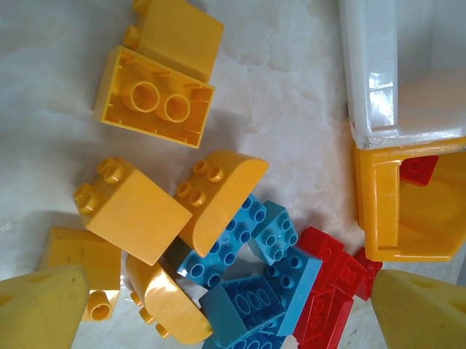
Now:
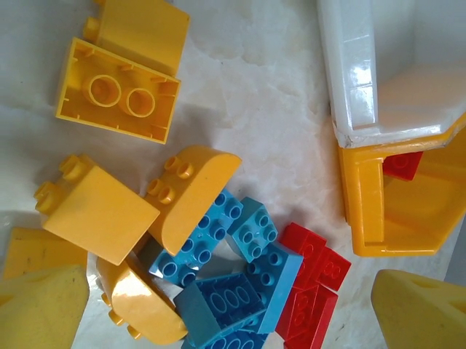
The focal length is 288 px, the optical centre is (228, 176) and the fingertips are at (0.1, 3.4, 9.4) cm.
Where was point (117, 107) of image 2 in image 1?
[153, 113]
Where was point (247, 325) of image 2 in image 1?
[267, 327]
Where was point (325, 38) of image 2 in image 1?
[349, 42]
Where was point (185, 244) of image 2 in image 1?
[213, 246]
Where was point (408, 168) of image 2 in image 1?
[422, 173]
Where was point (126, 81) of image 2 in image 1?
[162, 87]
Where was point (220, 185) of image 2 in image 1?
[249, 189]
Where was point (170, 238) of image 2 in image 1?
[200, 240]
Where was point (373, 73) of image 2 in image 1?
[394, 75]
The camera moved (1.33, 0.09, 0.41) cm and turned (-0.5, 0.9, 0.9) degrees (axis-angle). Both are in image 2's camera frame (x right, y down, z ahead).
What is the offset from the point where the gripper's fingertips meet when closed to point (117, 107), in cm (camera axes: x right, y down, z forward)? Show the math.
In image 1: (153, 113)
Lens distortion: small
Without the rotation = (153, 113) rotated by (0.5, -0.9, -0.9) degrees = (147, 111)
Disparity in x = 147 - 117 = 30 px
Pixels from centre = 147 - 228 = -81 px
Depth = (focal length * move right - pixels from centre * move ahead) / disparity = (288 * 1.33 - (-81) * 0.41) / 30 = (383.04 - (-33.21)) / 30 = 416.25 / 30 = 13.9 cm
Right of the camera = (x - centre x) * depth / focal length = (117 - 228) * 13.9 / 288 = -5.4 cm
Down from the camera = (y - centre y) * depth / focal length = (107 - 176) * 13.9 / 288 = -3.3 cm
Offset = (right, down, depth) - fingertips = (-5.4, -3.3, 13.9) - (0.1, 3.4, 9.4) = (-5.5, -6.7, 4.5) cm
Between the fingers? no
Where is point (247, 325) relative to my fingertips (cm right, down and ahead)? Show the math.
In image 1: (267, 327)
Lens distortion: small
Without the rotation = (267, 327) rotated by (0.5, -0.9, -0.9) degrees = (265, 323)
Disparity in x = 265 - 247 = 18 px
Pixels from centre = 265 - 228 = 37 px
Depth = (focal length * move right - pixels from centre * move ahead) / disparity = (288 * 1.33 - 37 * 0.41) / 18 = (383.04 - 15.17) / 18 = 367.87 / 18 = 20.4 cm
Right of the camera = (x - centre x) * depth / focal length = (247 - 228) * 20.4 / 288 = 1.3 cm
Down from the camera = (y - centre y) * depth / focal length = (325 - 176) * 20.4 / 288 = 10.6 cm
Offset = (right, down, depth) - fingertips = (1.3, 10.6, 20.4) - (0.1, 3.4, 9.4) = (1.2, 7.2, 11.0) cm
Between the fingers? no
